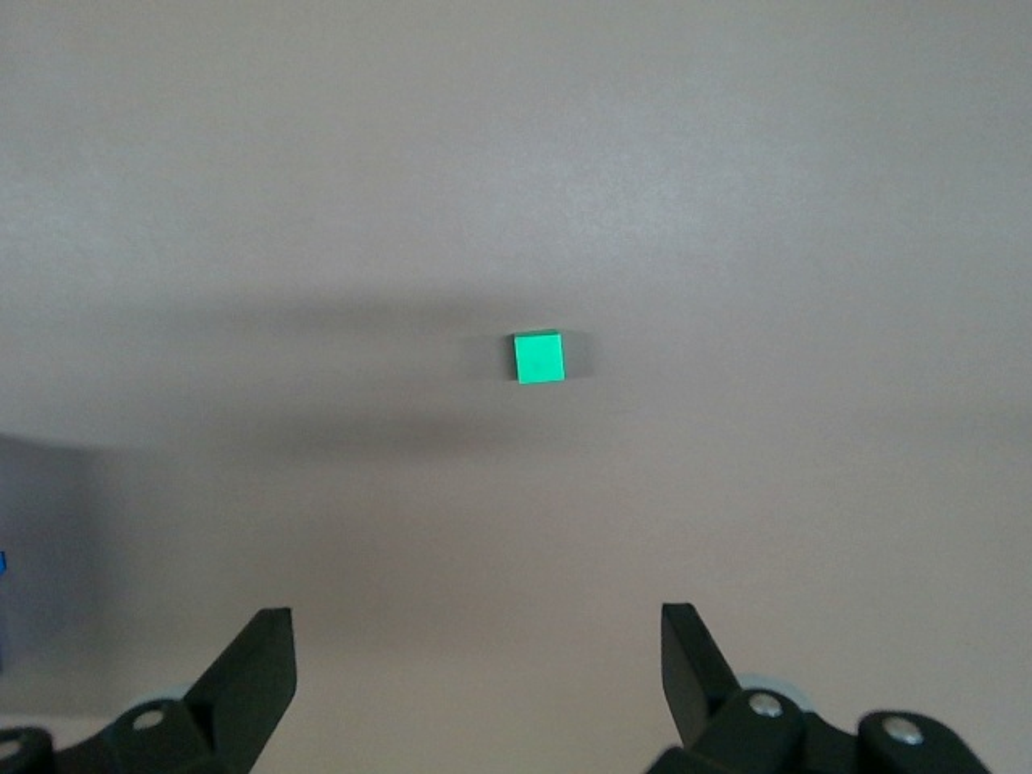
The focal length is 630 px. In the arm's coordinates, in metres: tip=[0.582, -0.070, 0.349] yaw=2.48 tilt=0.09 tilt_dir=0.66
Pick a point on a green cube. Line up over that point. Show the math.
Green cube: at (539, 347)
Where the gripper would land: (512, 373)
Error right in the picture ≈ 0.021 m
Error up in the picture ≈ 0.025 m
Picture right, in the arm's axes = (cos(yaw), sin(yaw)) = (cos(2.48), sin(2.48)) = (-0.789, 0.614)
Picture up, in the arm's axes = (-sin(yaw), cos(yaw)) = (-0.614, -0.789)
Move = error right · picture right + error up · picture up = 0.021 · (-0.789, 0.614) + 0.025 · (-0.614, -0.789) = (-0.032, -0.007) m
Target = tip + move = (0.582, -0.070) + (-0.032, -0.007) = (0.550, -0.077) m
Distance to move = √((-0.032)² + (-0.007)²) = 0.033 m
Lined up already (within 0.02 m)? 0.033 ≥ 0.02, so no
